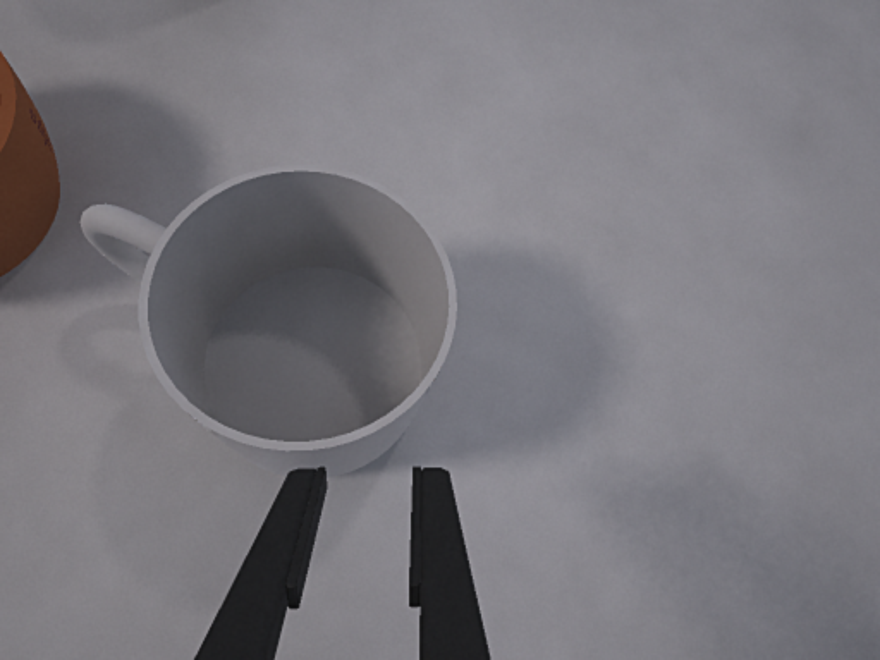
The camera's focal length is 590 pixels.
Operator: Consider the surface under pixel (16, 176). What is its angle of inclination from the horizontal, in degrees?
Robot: 88
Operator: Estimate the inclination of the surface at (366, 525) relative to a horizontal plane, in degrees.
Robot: 0
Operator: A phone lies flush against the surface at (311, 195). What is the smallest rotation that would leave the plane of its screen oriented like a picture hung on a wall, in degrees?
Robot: 0
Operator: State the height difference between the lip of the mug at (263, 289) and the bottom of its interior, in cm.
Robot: 6.7
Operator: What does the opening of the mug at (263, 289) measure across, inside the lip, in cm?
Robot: 8.8
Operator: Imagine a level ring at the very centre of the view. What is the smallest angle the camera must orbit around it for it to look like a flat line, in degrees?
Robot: 68
